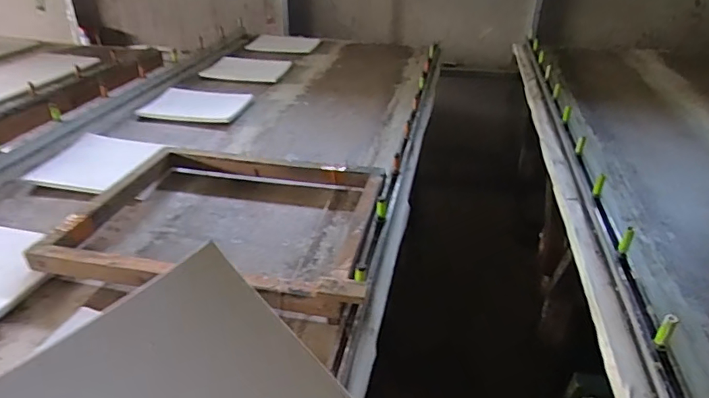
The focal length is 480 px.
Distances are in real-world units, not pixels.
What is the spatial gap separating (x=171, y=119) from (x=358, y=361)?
98.0cm

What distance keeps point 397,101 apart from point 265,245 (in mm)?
776

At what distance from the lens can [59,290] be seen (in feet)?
2.469

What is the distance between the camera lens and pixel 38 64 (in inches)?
69.75

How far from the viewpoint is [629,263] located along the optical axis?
71.9 centimetres

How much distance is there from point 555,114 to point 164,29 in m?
2.180

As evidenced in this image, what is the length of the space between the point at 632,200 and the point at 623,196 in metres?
0.017

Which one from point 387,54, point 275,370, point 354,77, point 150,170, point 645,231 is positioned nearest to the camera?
point 275,370

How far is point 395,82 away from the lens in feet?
5.317

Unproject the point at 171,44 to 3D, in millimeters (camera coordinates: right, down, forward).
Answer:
(-1008, -855, 2656)

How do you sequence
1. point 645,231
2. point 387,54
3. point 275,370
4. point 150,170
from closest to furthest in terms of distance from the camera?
point 275,370, point 645,231, point 150,170, point 387,54

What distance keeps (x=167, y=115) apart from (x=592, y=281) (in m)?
1.136

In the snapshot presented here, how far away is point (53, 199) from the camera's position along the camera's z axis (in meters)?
1.000

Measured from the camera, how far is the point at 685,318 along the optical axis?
67.8 centimetres

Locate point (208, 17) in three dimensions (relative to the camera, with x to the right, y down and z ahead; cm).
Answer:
(-77.1, -96.4, 254.9)

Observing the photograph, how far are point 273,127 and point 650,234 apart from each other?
0.892m

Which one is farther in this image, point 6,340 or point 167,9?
point 167,9

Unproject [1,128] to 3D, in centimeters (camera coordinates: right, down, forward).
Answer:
(-105.1, -21.0, 143.4)

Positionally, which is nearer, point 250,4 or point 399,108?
point 399,108

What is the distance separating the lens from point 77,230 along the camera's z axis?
2.652 ft

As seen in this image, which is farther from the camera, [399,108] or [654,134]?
[399,108]

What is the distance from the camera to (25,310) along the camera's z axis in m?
0.710

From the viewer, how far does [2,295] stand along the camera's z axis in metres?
0.749
